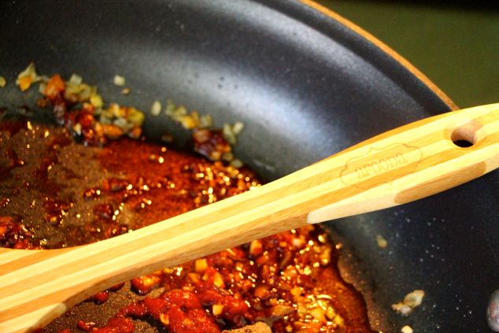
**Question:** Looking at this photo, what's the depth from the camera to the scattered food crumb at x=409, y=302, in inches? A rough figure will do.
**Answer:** 12

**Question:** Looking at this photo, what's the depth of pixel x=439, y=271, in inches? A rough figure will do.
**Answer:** 12

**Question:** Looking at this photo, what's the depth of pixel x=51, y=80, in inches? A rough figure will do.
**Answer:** 13

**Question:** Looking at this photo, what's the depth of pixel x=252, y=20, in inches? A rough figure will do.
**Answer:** 13

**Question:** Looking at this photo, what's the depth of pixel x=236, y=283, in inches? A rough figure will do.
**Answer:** 12

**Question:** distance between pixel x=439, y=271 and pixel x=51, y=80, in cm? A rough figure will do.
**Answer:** 16

